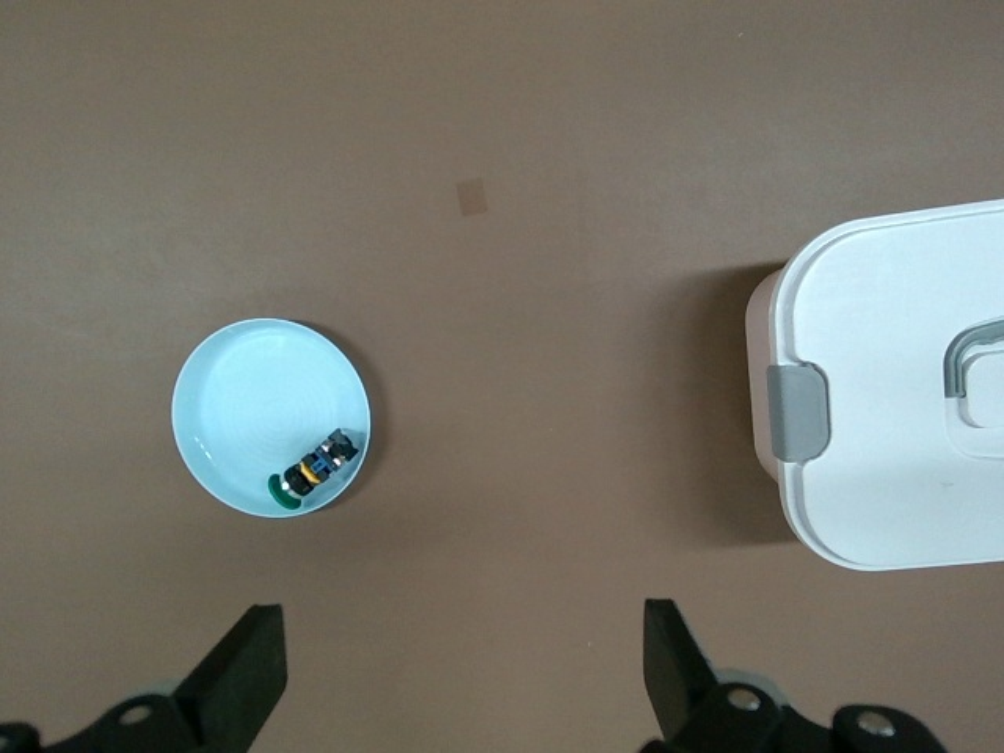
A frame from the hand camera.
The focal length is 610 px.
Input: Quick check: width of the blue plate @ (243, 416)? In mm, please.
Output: approx. 186 mm
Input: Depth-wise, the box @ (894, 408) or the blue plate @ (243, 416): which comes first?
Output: the box
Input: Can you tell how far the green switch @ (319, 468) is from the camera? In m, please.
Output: approx. 0.536 m
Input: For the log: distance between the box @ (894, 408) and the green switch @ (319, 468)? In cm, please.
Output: approx. 44.6 cm
